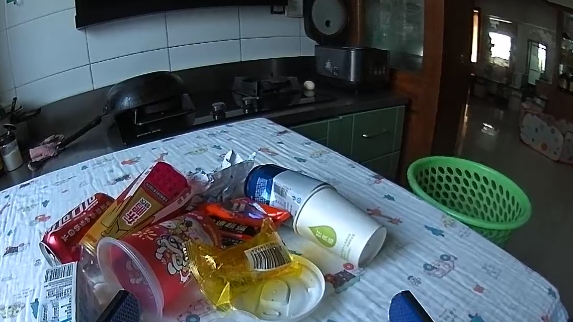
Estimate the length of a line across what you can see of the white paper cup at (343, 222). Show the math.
True span ≈ 5.4 cm
Edges: (327, 248), (355, 205)
Span in the image = √((355 − 327)² + (248 − 205)²) = 51 px
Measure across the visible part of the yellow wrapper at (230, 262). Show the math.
True span ≈ 8.2 cm
Edges: (197, 281), (279, 236)
Span in the image = √((279 − 197)² + (281 − 236)²) = 94 px
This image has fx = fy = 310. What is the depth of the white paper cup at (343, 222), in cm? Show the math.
Distance from the camera = focal length × true span / span in the image = 310 × 5.4 / 51 = 32.8 cm
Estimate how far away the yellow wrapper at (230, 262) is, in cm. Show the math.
Distance from the camera = focal length × true span / span in the image = 310 × 8.2 / 94 = 27.0 cm
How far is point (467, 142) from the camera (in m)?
2.810
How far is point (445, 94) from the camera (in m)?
1.094
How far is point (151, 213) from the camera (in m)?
0.322
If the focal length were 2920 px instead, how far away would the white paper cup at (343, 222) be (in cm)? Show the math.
Distance from the camera = focal length × true span / span in the image = 2920 × 5.4 / 51 = 309.2 cm
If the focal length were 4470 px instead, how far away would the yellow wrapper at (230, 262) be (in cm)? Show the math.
Distance from the camera = focal length × true span / span in the image = 4470 × 8.2 / 94 = 389.9 cm
